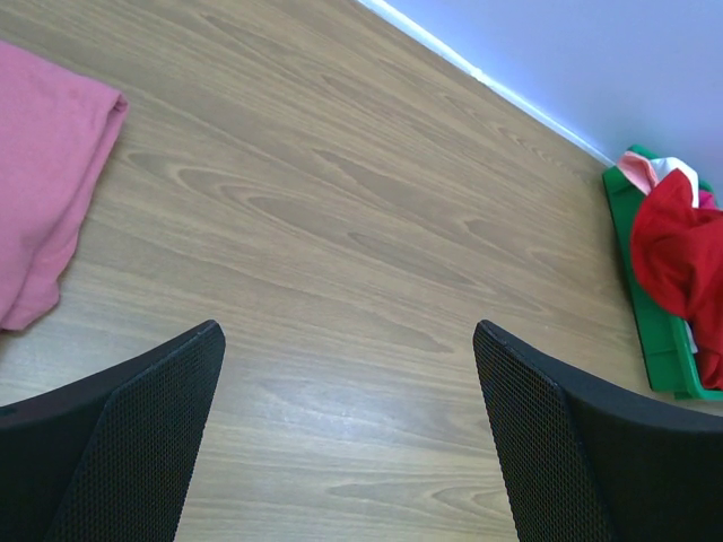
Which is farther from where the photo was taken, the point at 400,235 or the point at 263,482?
the point at 400,235

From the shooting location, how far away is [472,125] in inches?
22.13

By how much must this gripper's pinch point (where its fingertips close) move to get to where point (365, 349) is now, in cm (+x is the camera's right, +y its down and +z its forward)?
(0.7, 4.4, 23.1)

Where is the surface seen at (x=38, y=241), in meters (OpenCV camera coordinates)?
(-0.192, -0.021, 0.258)

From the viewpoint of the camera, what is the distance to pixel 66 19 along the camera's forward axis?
0.334 meters

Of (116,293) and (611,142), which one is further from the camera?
(611,142)

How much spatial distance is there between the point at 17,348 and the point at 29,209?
0.082 m

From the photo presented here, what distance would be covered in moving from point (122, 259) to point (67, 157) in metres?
0.072

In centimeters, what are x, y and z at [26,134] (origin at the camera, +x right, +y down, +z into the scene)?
(-20.4, -8.5, 26.3)

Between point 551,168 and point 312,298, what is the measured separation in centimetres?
44.3

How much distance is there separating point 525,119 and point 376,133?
288mm

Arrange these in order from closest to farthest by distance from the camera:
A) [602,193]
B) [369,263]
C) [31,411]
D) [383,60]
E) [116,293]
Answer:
[31,411]
[116,293]
[369,263]
[383,60]
[602,193]

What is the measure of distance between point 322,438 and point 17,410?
280mm

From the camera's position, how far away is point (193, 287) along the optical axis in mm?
322

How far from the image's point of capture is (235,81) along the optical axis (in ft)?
1.302

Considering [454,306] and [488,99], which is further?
[488,99]

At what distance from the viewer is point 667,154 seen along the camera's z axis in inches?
28.43

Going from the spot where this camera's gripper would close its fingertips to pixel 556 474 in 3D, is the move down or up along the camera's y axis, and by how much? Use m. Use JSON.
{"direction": "down", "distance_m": 0.021}

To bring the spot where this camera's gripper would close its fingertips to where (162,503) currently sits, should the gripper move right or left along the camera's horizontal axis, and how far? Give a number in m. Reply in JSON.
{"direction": "left", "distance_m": 0.043}

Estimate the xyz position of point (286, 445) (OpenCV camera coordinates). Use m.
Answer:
(-0.057, 0.123, 0.322)

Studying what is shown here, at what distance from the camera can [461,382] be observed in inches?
16.66

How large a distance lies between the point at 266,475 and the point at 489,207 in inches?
15.04

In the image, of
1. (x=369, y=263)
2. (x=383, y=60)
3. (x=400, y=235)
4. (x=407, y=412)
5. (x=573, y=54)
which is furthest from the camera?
(x=573, y=54)

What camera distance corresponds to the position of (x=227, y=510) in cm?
28.9

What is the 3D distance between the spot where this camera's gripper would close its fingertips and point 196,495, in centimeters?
20.8

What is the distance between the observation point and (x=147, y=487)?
0.099m

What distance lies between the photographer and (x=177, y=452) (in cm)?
11.5
